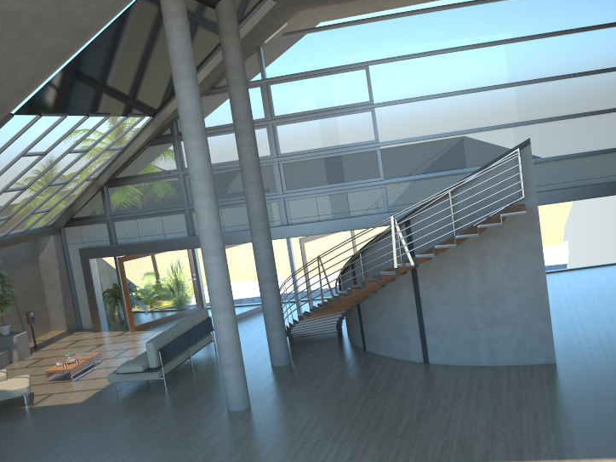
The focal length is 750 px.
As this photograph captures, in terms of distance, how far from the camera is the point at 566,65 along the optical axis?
55.0 ft

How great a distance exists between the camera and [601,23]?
16.6 meters

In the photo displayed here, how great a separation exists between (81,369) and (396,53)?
978 centimetres

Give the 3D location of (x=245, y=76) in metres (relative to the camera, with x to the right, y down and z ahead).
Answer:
(-1.15, -2.85, 13.93)

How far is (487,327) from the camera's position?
40.5ft

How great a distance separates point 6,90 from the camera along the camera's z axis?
1164 centimetres

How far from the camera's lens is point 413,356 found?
1328 cm

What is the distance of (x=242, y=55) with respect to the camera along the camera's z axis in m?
13.9

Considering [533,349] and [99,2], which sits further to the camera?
[533,349]

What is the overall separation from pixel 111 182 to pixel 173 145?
2.09m

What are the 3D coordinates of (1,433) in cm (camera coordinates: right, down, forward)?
(-517, 342, 1288)

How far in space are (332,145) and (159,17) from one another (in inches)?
238

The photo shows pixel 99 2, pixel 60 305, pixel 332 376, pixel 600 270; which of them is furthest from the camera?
pixel 60 305

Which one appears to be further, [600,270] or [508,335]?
[600,270]

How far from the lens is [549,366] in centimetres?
1197

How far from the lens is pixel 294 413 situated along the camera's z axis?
1164 centimetres

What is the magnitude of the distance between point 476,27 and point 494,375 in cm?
850

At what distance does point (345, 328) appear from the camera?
1650cm

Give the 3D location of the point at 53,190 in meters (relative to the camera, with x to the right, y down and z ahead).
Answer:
(-5.82, -0.93, 17.40)

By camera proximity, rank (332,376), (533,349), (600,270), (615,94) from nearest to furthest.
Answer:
(533,349)
(332,376)
(615,94)
(600,270)

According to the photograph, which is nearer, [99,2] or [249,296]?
[99,2]

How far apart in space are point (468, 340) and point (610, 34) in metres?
8.44

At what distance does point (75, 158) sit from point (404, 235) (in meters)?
7.70
